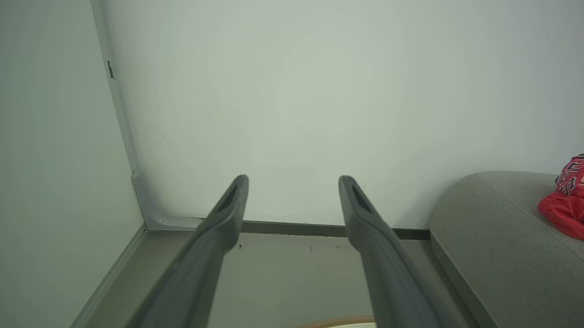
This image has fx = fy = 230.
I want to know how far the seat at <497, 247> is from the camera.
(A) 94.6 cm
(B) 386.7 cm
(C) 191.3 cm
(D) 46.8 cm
(D) 46.8 cm

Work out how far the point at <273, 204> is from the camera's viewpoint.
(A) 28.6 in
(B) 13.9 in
(A) 28.6 in

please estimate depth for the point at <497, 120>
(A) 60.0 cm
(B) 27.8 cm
(A) 60.0 cm

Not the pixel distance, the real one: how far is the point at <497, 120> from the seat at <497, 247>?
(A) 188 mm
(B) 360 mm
(B) 360 mm

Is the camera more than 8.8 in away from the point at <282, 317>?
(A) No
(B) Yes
(B) Yes

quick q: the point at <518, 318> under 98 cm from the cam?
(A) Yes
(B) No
(A) Yes

